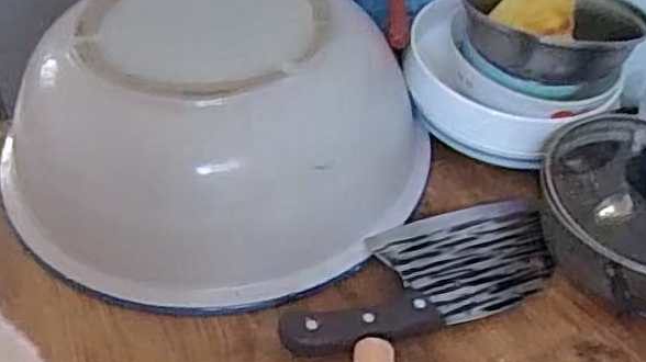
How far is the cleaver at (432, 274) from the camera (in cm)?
51.0
